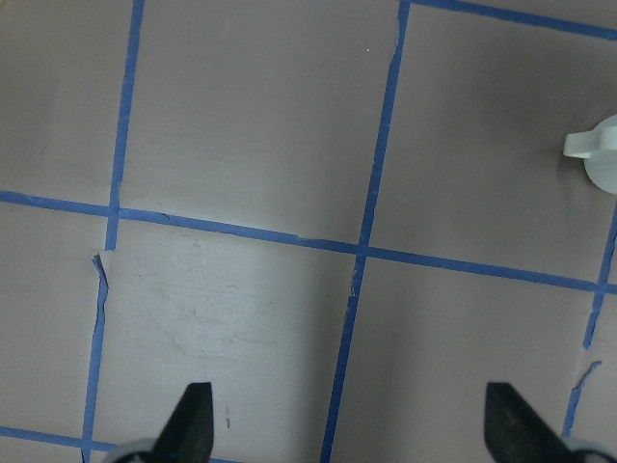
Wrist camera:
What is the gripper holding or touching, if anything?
The gripper doesn't appear to be holding anything.

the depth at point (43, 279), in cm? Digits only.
43.5

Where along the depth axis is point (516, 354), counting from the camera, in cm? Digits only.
45.1

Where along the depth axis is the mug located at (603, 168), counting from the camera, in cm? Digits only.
43.1

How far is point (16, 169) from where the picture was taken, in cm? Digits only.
42.3

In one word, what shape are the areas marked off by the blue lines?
Rectangular

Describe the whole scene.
The camera looks down on a plain grey-brown surface divided into a grid by strips of blue tape, some with torn or loose ends. A white object that looks like a mug with a handle is partly visible at the right edge. Two dark gripper fingers show at the bottom of the view.

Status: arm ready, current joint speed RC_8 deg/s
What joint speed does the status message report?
RC_8 deg/s

